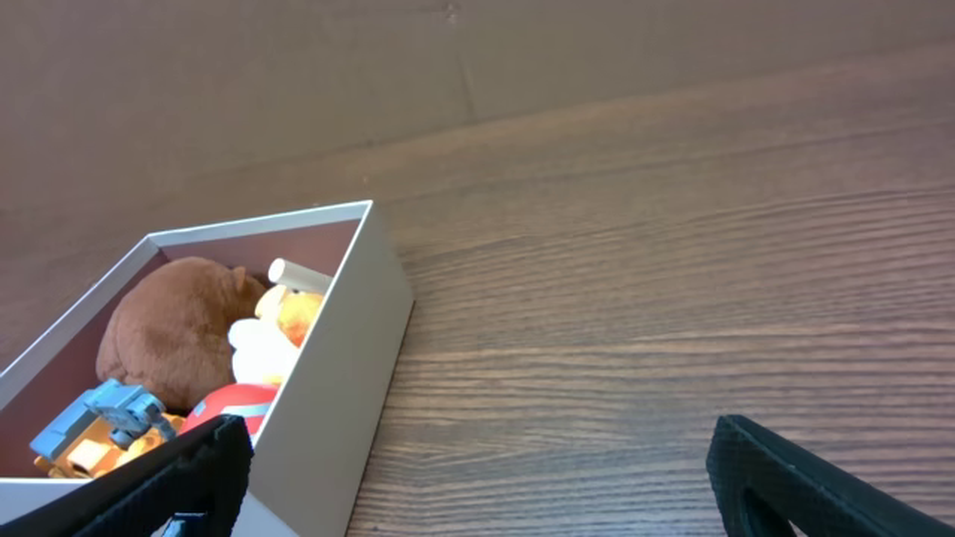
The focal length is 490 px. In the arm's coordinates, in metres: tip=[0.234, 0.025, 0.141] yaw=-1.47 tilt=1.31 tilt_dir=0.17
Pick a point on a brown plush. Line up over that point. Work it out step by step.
Brown plush: pixel (164, 348)
Going straight down, the gripper lands: below the image
Gap right in the image: about -0.219 m
Gap up in the image: about 0.143 m
Image right, in the arm's axes = (cos(yaw), sin(yaw)) = (cos(-1.47), sin(-1.47)) = (0.101, -0.995)
Image up, in the arm's axes = (-sin(yaw), cos(yaw)) = (0.995, 0.101)
Move = gap right * image right + gap up * image up = -0.219 * (0.101, -0.995) + 0.143 * (0.995, 0.101) = (0.120, 0.232) m
New position = tip + move = (0.234, 0.025) + (0.120, 0.232) = (0.354, 0.257) m
Distance to move = sqrt(0.120^2 + 0.232^2) = 0.261 m
Lined up before the move (within 0.02 m)? 0.261 >= 0.02, so no
